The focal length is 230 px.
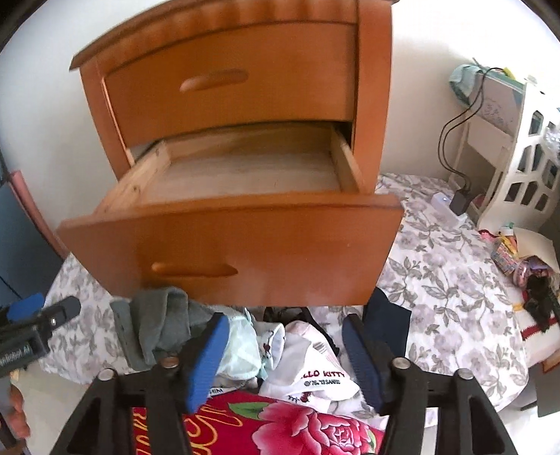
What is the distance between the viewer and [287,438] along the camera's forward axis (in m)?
0.13

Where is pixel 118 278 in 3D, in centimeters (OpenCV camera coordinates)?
(-21.1, 6.0, 24.5)

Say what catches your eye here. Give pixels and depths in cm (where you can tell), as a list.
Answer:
- white Hello Kitty garment [313, 370]: 25.9 cm
- grey sock [158, 325]: 19.9 cm
- red flowered cloth [297, 435]: 13.5 cm
- dark blue sock [387, 321]: 32.7 cm
- wooden nightstand [241, 83]: 26.9 cm
- white rack [521, 148]

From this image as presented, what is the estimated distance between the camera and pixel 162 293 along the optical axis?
219mm

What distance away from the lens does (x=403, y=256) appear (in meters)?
0.44

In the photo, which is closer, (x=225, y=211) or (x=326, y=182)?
(x=225, y=211)

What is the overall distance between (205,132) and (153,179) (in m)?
0.14

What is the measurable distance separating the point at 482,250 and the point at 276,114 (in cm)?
58.4

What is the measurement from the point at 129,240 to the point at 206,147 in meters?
0.31

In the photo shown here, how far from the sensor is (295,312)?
349mm

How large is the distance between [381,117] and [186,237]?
289 millimetres

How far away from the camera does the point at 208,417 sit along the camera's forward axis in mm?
142

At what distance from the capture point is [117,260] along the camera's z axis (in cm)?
21.8

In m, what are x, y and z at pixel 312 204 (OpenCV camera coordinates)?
(0.023, -0.016, 0.161)

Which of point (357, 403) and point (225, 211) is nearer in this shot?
point (225, 211)

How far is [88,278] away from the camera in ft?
1.52

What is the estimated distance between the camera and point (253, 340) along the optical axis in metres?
0.26

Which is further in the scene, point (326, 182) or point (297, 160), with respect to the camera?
point (297, 160)
